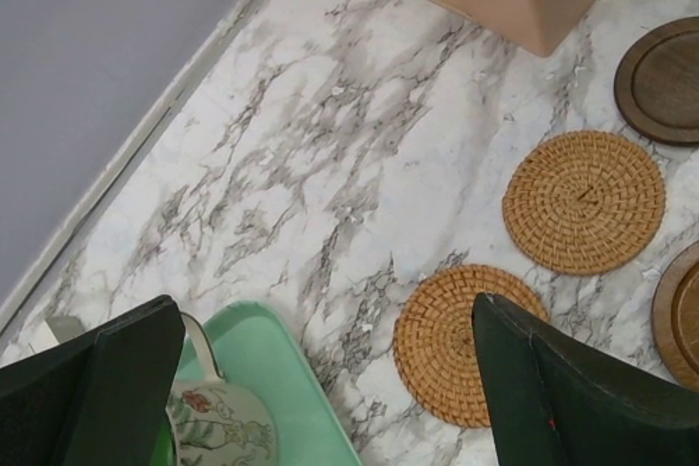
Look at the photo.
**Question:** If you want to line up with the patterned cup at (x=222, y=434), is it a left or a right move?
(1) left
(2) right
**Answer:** (1) left

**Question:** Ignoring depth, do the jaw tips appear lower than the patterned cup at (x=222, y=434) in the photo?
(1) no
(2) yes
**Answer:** (1) no

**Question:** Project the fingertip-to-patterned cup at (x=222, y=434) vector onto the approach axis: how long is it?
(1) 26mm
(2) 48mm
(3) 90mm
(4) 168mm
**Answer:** (2) 48mm

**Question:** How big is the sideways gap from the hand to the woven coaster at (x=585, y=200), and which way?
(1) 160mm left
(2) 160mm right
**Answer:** (2) 160mm right

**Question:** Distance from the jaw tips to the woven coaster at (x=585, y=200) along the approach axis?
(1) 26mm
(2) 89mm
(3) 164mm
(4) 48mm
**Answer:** (3) 164mm

